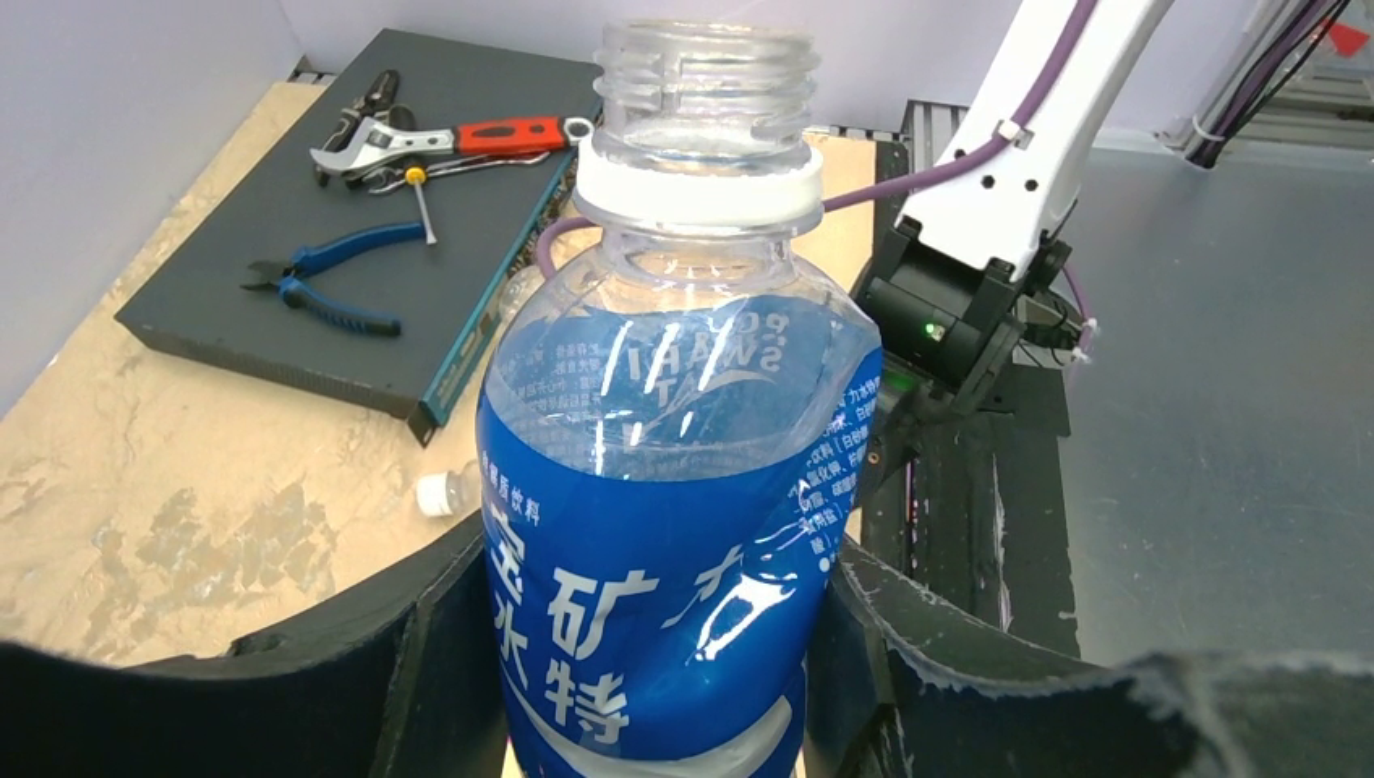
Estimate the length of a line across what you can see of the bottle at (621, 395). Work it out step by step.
Real span ≈ 5.3 cm
Opposite edges: (489, 369), (864, 444)
Span in the image = √((864 - 489)² + (444 - 369)²) = 382 px
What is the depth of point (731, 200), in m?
0.081
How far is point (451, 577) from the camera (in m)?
0.096
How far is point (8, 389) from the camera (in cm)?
57.7
